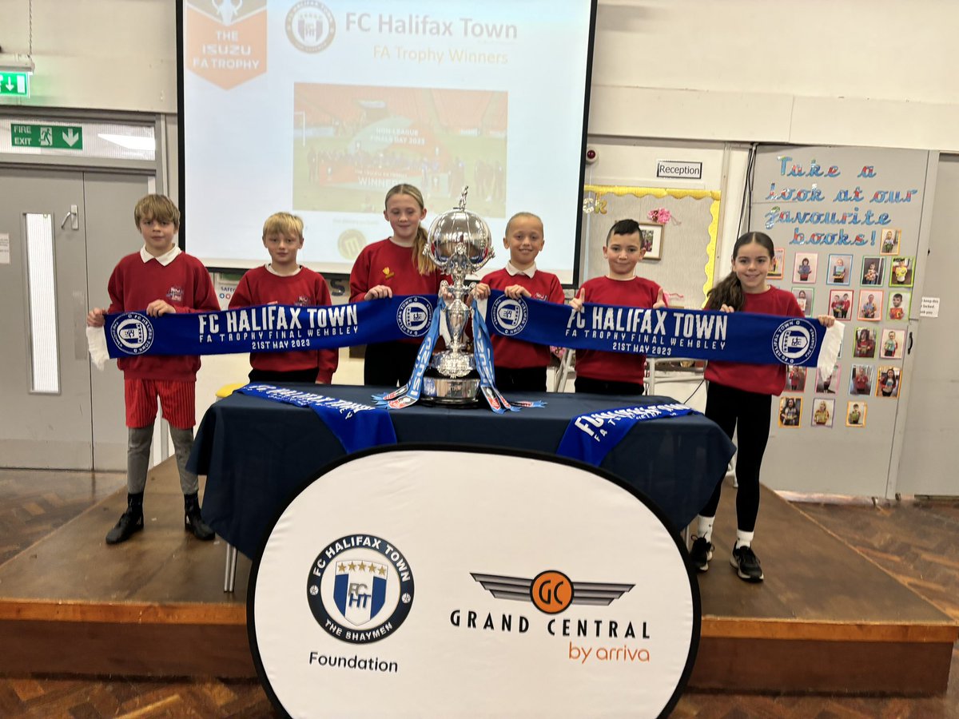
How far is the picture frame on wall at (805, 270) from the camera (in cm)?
365.2
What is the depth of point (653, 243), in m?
3.689
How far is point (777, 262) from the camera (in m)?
3.662
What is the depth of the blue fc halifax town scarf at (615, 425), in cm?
149.6
